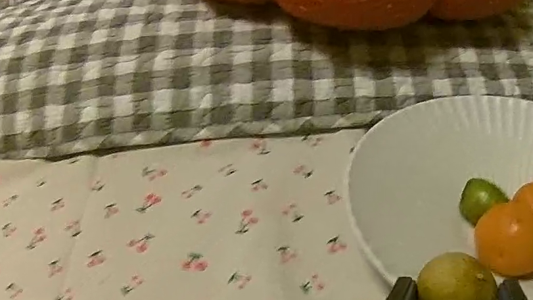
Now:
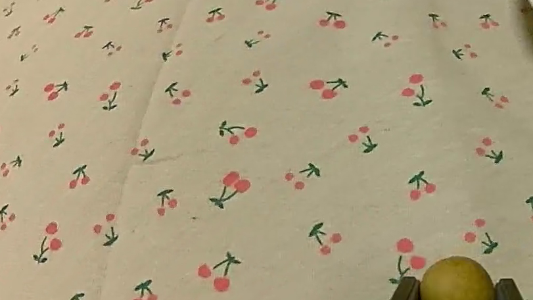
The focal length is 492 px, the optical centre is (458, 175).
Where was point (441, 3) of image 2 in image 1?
[291, 232]
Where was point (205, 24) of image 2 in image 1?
[88, 267]
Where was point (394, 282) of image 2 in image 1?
out of view
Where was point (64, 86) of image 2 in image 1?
out of view
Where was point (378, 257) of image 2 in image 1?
out of view
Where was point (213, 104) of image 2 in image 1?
out of view
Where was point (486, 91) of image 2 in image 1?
out of view
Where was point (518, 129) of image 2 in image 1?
out of view
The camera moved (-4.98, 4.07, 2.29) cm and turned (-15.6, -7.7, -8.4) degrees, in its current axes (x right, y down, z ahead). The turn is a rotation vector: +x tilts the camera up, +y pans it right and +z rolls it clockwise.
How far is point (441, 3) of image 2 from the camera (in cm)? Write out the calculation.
Same point in image 1: (291, 232)
Lens distortion: too large to triangulate
Depth ~ 26.4 cm
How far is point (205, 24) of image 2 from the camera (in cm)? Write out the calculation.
Same point in image 1: (88, 267)
Lens distortion: too large to triangulate
Depth ~ 23.1 cm
